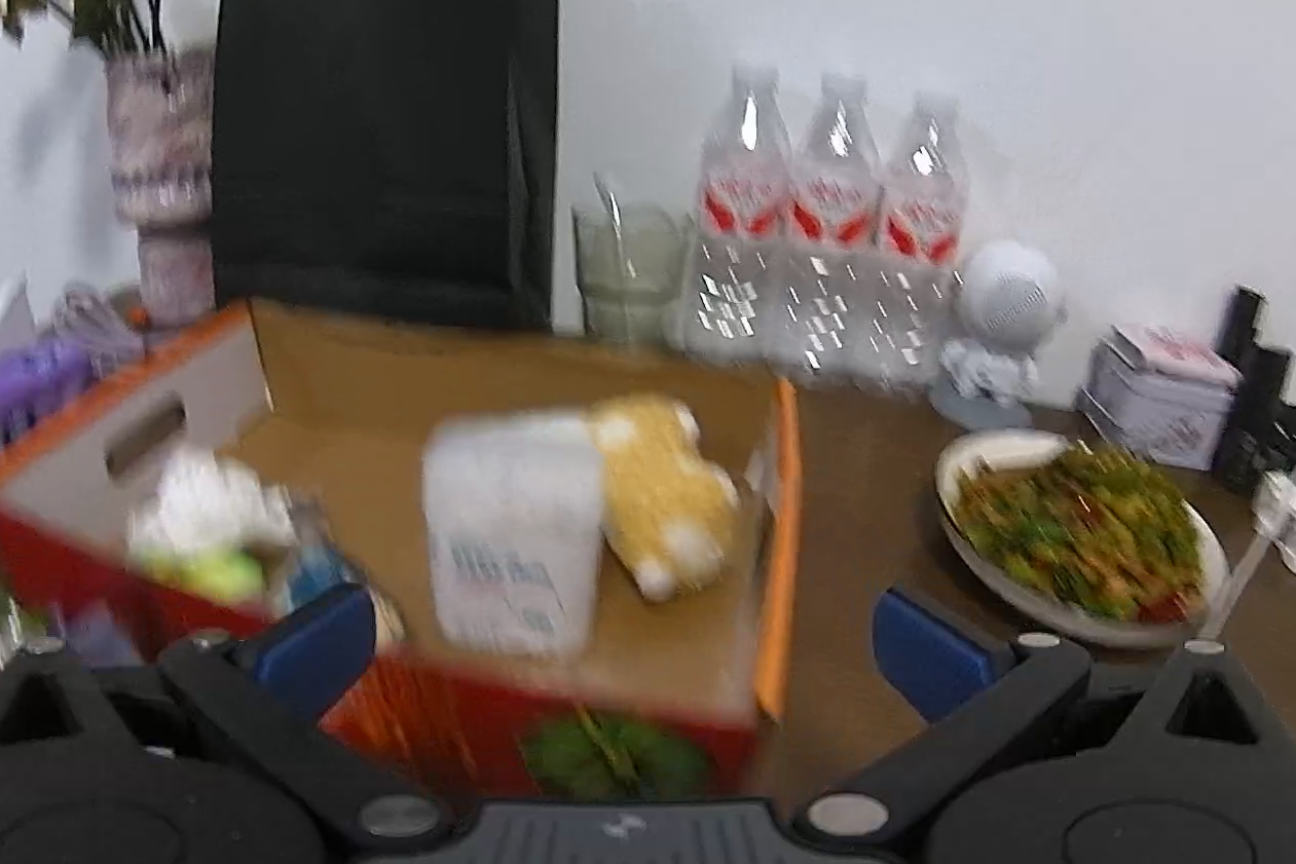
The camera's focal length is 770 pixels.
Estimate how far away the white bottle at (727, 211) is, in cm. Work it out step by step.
Real size ≈ 6.0 cm
Edges: (696, 207), (781, 219)
Apparent size = sqrt((781 - 696)^2 + (219 - 207)^2) = 86 px
Distance = focal length * real size / apparent size = 770 * 6.0 / 86 = 53.7 cm
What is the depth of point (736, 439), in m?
0.405
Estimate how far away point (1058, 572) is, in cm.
30.9
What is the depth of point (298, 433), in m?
0.442
